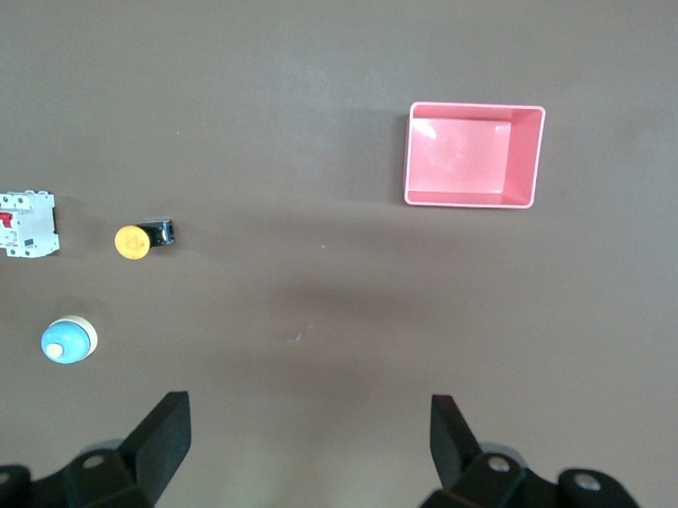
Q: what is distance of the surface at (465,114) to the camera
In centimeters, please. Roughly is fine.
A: about 47 centimeters
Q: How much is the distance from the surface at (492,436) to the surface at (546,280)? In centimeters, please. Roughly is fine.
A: about 25 centimeters
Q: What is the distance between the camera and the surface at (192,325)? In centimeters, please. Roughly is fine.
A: about 57 centimeters
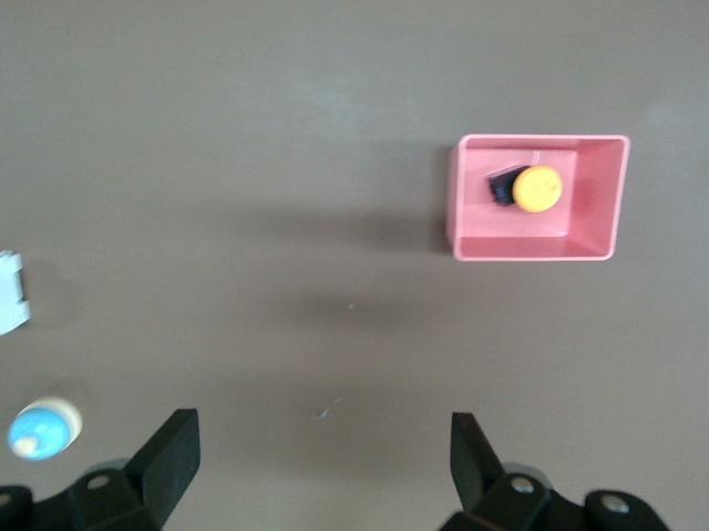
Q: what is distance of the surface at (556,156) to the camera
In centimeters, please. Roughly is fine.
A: about 43 centimeters
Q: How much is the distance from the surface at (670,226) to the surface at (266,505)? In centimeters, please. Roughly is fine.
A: about 57 centimeters
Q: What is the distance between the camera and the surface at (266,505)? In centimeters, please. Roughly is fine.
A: about 53 centimeters
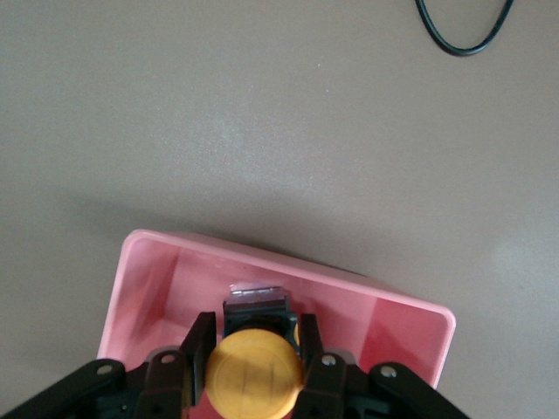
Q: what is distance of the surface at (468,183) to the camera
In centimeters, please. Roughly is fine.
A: about 21 centimeters
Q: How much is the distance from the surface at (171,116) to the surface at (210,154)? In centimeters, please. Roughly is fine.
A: about 3 centimeters
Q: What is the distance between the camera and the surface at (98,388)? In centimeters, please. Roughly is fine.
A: about 10 centimeters
